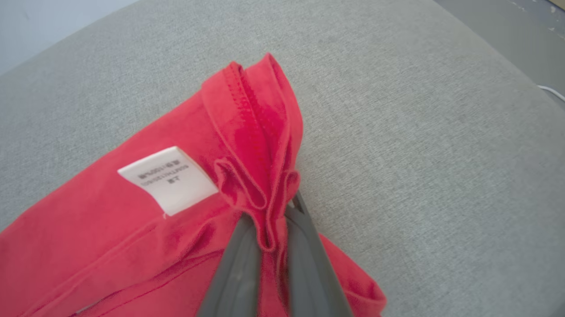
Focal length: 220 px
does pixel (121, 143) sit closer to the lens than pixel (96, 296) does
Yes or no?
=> No.
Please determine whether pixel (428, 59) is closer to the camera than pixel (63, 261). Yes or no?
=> No.
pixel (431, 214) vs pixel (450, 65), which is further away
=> Probably pixel (450, 65).
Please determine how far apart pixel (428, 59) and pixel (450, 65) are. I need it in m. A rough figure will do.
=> Looks like 0.02 m.
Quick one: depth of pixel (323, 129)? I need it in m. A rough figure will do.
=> The depth is 0.16 m.
